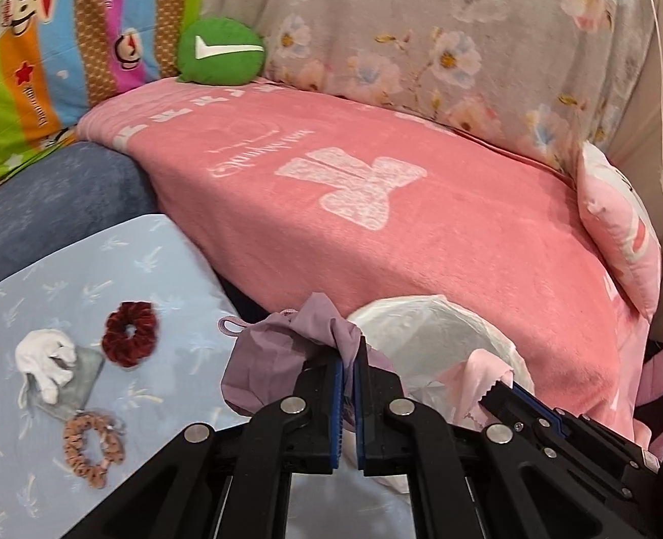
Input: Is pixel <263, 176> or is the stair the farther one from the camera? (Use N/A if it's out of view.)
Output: N/A
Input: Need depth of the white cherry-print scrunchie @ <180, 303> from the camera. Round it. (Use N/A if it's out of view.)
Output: N/A
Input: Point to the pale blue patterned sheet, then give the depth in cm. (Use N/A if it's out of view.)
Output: <91, 258>, 37 cm
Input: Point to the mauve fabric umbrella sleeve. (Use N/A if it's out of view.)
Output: <269, 365>
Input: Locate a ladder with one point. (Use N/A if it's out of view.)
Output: N/A
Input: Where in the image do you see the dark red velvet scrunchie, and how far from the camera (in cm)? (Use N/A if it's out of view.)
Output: <130, 334>, 29 cm
